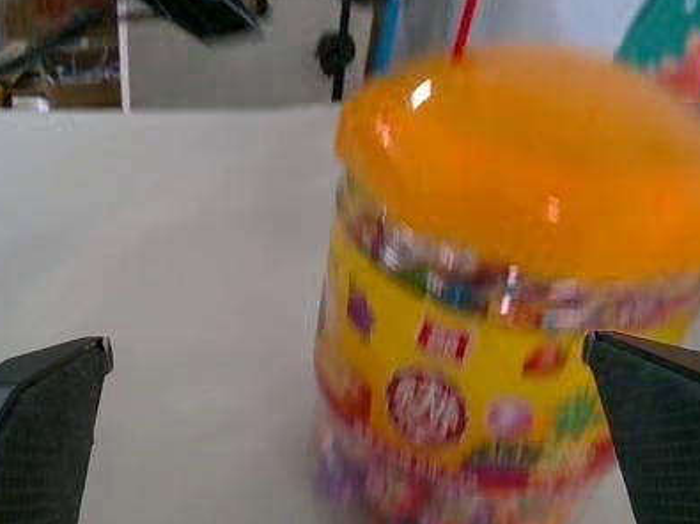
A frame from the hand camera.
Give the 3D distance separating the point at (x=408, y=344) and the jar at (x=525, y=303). Approx. 4.6 centimetres.
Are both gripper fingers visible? Yes, both are.
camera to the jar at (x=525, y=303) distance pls Approx. 23.2 centimetres.
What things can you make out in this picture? I can see a colorful lidded container, a pale tabletop, two dark gripper fingers, and some blurry items in the background.
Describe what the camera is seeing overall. A colorful plastic container with an orange lid and a yellow label stands on a pale, plain surface, and it looks blurry. Two dark gripper fingers reach in from the left and right edges. Behind the surface is a cluttered background with a dark stand or pole and some shelving-like shapes.
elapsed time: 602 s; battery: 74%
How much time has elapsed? The elapsed time is 602 seconds.
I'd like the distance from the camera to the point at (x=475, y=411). Approx. 25.5 centimetres.
